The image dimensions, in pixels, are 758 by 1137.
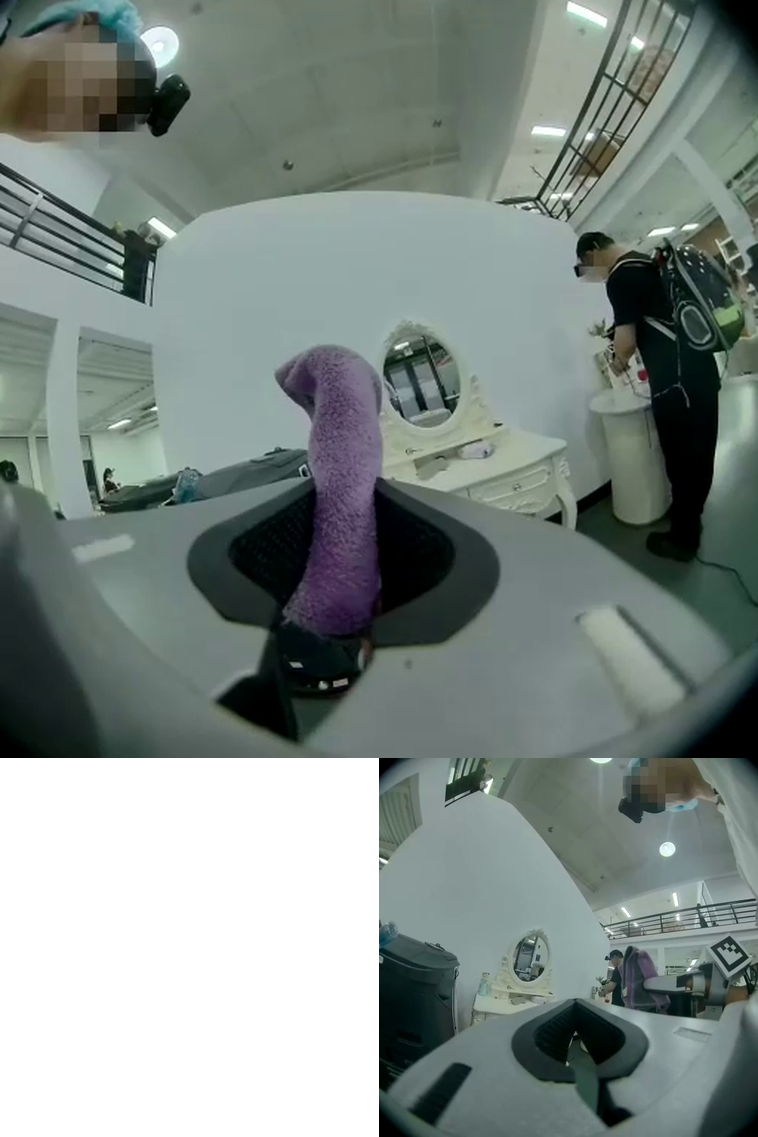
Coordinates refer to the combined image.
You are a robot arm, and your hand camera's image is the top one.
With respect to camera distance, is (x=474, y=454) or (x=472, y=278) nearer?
(x=474, y=454)

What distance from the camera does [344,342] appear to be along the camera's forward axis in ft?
4.564

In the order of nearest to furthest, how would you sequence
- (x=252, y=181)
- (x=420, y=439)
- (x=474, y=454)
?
(x=474, y=454)
(x=420, y=439)
(x=252, y=181)

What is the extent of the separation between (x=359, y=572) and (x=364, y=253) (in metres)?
1.682

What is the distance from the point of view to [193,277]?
158.1 cm

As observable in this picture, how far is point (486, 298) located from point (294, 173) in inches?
173.81

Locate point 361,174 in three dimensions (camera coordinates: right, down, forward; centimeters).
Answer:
(-22.2, -421.3, 360.6)

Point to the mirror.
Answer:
(420,374)

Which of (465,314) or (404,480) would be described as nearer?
(404,480)

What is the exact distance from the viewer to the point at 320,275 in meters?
1.460

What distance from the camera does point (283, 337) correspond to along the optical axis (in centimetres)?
143.8

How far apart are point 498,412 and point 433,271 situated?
986 millimetres

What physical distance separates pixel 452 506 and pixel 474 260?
1705 mm

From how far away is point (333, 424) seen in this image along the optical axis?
103mm

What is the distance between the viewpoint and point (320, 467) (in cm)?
9.7

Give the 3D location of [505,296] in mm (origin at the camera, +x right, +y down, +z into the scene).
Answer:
(854, -537, 1368)

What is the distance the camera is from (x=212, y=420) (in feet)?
4.699

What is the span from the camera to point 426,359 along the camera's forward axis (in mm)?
1398

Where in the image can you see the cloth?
[337, 490]
